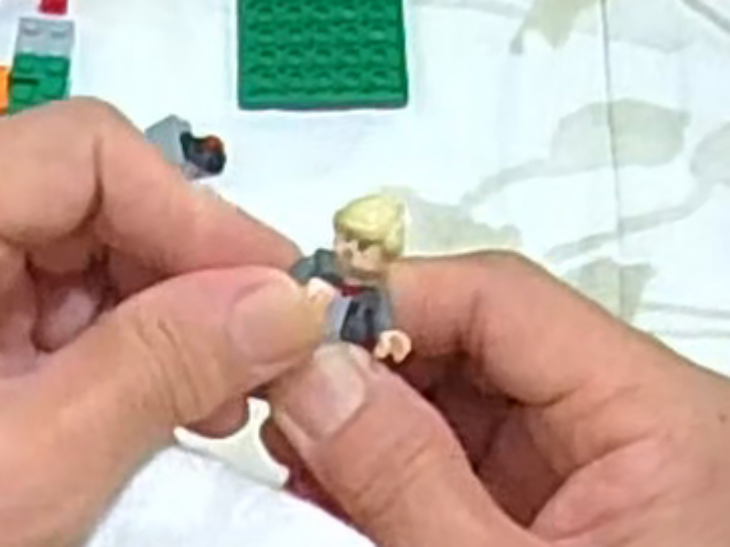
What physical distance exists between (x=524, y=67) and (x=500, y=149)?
0.094ft

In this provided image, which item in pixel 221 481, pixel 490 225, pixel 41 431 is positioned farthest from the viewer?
pixel 490 225

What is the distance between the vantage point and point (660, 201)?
0.435m

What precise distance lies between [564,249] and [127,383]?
0.199m

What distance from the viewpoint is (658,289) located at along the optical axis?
0.421 metres

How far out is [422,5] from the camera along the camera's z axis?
460mm

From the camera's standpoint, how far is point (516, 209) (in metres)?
0.428

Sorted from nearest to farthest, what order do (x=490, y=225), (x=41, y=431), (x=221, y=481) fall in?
(x=41, y=431) → (x=221, y=481) → (x=490, y=225)

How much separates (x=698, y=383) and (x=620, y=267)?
161mm

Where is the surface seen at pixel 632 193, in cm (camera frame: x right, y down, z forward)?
(7.3, -2.2, 43.6)

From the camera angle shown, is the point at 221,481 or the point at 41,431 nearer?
the point at 41,431

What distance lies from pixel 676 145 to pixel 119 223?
0.745ft

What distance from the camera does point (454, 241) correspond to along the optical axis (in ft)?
1.393

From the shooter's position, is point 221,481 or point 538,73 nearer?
point 221,481

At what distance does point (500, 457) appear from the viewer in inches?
11.72

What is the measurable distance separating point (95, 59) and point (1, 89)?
0.102 feet

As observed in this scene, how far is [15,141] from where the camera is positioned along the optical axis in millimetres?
250

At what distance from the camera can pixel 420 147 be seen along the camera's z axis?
1.433 feet

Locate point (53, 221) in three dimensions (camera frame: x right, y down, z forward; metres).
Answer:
(-0.052, -0.009, 0.254)

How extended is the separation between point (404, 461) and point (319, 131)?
0.189m

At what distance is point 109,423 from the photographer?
24.4 cm

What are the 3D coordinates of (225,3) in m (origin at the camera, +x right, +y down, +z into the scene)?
(-0.041, -0.079, 0.457)
